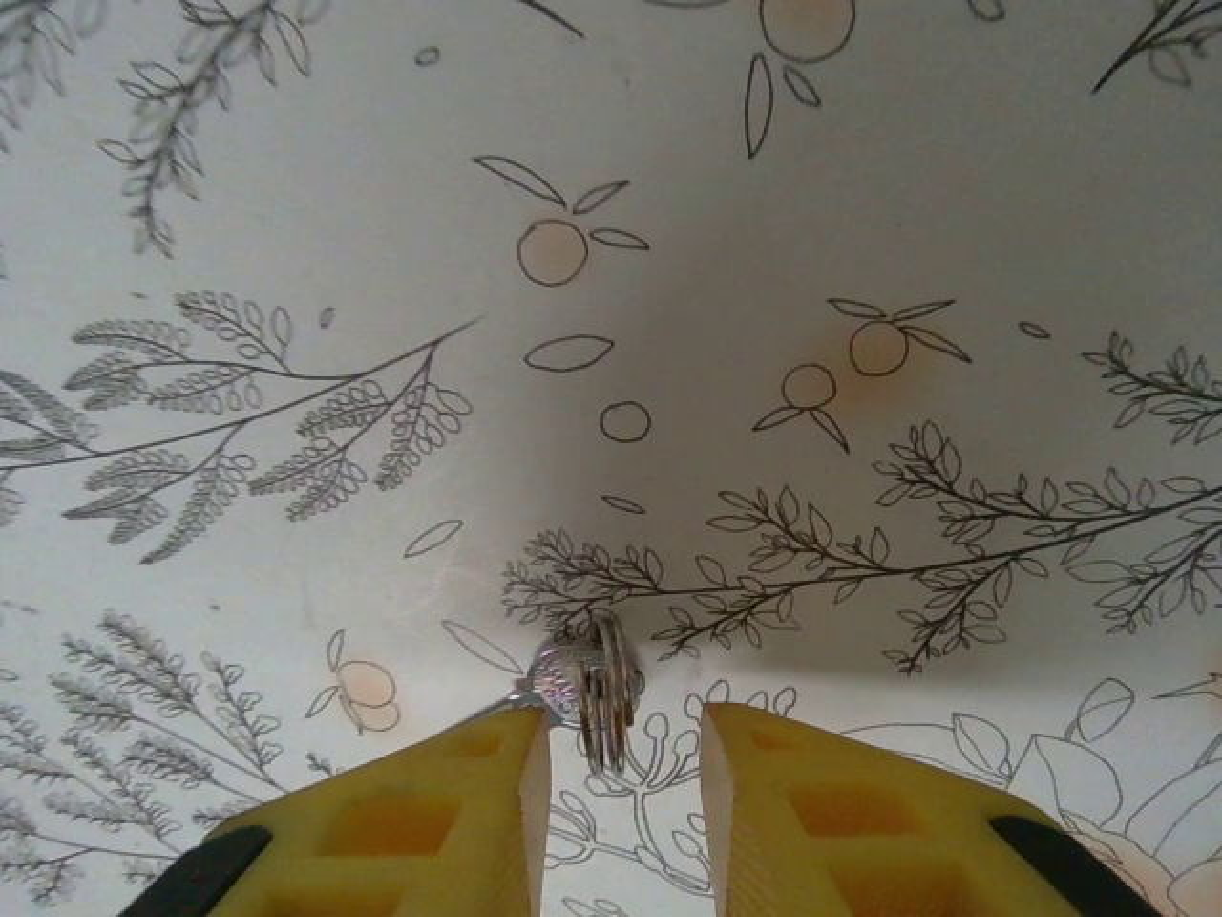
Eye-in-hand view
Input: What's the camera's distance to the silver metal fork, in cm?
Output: approximately 10.8 cm
